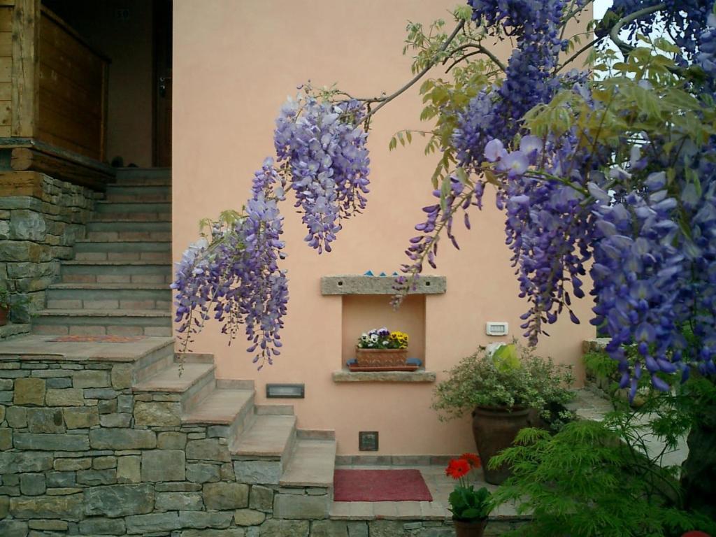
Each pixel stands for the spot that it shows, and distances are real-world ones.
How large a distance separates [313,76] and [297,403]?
2287 mm

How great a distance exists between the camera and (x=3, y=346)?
4.13 m

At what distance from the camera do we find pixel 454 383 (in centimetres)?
453

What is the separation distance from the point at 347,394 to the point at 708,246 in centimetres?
409

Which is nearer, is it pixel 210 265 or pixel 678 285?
pixel 678 285

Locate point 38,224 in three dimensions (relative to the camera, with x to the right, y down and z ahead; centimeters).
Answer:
(-218, -30, 471)

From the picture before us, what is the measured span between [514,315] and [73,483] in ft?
9.78

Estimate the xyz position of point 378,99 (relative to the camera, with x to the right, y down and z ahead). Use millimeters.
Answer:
(40, -328, 1339)

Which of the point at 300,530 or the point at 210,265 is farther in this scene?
the point at 300,530

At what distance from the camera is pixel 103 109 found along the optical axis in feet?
19.4

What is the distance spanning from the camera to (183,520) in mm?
3914

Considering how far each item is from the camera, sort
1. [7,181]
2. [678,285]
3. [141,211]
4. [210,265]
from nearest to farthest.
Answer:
[678,285]
[210,265]
[7,181]
[141,211]

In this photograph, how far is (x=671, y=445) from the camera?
7.40ft

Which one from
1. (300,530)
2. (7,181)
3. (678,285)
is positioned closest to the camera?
(678,285)

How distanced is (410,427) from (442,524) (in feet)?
3.19

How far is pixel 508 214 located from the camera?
42.0 inches

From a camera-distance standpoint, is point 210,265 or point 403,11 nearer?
point 210,265

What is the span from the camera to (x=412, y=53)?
4.96 metres

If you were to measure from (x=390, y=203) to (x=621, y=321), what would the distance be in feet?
13.3

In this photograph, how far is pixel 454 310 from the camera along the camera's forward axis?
15.8 feet

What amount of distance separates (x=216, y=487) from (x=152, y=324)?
1.40 meters

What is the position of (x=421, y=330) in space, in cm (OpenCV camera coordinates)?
(46, 45, 498)

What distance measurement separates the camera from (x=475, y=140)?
147 centimetres
